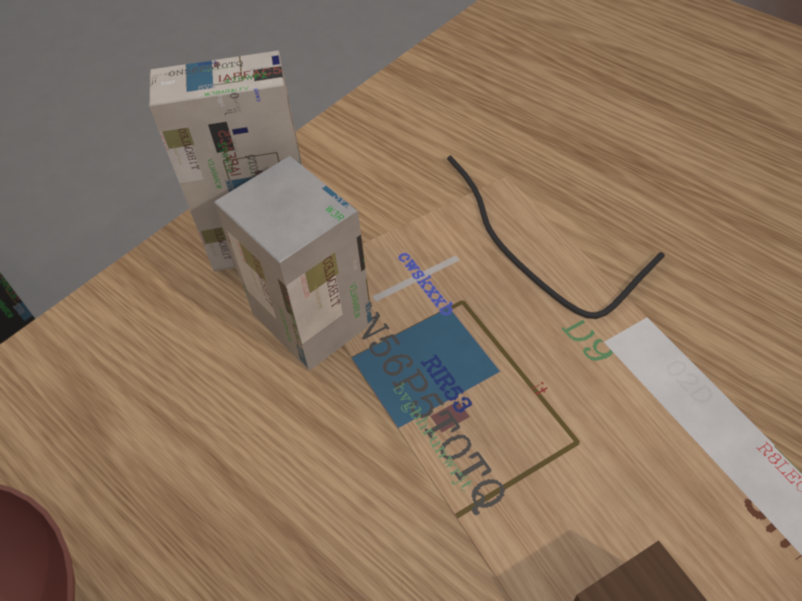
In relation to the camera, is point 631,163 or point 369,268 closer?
point 369,268

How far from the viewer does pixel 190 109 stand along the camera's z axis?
1.608 ft

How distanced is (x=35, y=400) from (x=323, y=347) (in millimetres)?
218

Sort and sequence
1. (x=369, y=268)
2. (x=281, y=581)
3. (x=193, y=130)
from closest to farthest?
(x=281, y=581)
(x=193, y=130)
(x=369, y=268)

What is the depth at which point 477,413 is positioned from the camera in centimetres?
52.8

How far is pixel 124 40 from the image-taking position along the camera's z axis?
8.081 ft

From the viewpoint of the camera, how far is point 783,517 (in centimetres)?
47.4

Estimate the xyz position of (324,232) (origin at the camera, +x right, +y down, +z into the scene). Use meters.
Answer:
(-0.048, -0.043, 0.467)

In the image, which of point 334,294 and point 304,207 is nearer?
point 304,207

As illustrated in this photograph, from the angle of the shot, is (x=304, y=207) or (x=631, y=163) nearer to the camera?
(x=304, y=207)

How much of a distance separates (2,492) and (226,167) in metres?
0.257

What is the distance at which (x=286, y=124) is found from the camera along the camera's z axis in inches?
20.23

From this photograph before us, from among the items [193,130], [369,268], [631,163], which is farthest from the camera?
[631,163]

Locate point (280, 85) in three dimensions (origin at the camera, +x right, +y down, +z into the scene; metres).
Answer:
(-0.079, -0.141, 0.489)

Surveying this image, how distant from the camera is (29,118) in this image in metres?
2.239

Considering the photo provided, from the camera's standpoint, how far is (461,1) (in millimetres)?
2511

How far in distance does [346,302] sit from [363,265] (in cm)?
3.2

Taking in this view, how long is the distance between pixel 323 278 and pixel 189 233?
0.205 m

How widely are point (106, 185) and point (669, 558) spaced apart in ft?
6.420

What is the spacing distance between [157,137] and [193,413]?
1803mm

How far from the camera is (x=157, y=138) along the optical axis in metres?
2.158

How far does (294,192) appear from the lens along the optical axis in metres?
0.488

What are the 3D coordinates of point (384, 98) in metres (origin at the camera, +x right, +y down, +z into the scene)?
(-0.016, -0.202, 0.745)
